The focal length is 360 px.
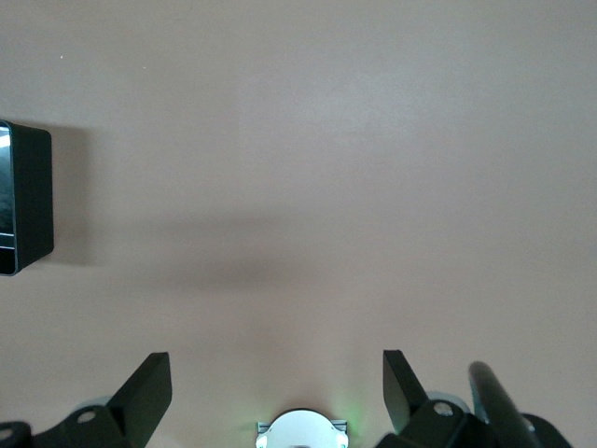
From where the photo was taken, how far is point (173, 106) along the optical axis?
0.615 m

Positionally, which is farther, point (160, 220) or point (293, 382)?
point (293, 382)

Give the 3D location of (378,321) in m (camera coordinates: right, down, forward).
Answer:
(0.148, 0.184, 0.692)

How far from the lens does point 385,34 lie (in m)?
0.593

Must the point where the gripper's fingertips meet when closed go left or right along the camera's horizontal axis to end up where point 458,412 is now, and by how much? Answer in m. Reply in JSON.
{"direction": "right", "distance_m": 0.056}

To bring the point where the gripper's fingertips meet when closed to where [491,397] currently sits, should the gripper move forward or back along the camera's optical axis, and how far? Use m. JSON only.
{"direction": "back", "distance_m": 0.047}

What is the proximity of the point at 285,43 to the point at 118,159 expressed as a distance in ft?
1.149

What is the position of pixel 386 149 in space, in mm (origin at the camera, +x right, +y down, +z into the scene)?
(150, -132, 630)

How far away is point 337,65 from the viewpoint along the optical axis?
1.978 feet

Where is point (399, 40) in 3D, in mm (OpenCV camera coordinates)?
(164, -307, 595)

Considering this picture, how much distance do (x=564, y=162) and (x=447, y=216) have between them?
0.737ft

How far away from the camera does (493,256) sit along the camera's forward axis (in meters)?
0.668

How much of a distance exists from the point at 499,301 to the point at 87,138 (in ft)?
2.659

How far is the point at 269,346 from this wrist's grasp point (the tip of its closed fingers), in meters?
0.568

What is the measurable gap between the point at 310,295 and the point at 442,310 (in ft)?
0.839

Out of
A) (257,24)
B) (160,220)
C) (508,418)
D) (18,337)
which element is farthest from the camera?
(18,337)

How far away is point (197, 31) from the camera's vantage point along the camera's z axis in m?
0.592

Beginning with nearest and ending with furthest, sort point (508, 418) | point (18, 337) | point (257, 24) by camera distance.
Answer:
point (508, 418)
point (257, 24)
point (18, 337)

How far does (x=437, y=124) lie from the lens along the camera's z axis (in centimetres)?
62.2

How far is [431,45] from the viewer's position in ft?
1.958

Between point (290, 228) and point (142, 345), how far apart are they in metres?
0.374

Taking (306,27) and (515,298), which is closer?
(306,27)

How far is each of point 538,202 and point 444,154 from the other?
197 mm

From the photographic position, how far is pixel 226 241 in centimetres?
66.0

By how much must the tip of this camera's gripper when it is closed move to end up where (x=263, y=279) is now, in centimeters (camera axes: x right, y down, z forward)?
(-5.9, 4.1, 51.1)

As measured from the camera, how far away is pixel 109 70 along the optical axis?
23.73 inches
